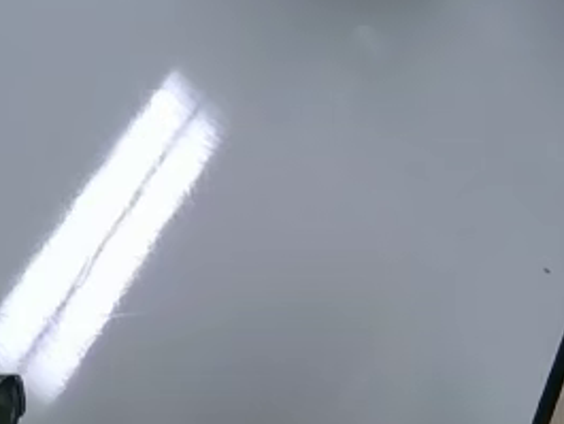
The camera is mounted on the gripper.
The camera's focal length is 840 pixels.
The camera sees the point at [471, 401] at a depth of 19.9 cm.
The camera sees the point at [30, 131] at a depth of 18.9 cm.
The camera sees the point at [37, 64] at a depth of 19.7 cm.
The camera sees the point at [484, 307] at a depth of 21.3 cm.
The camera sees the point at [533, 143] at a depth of 24.6 cm.
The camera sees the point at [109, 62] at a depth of 20.6 cm.
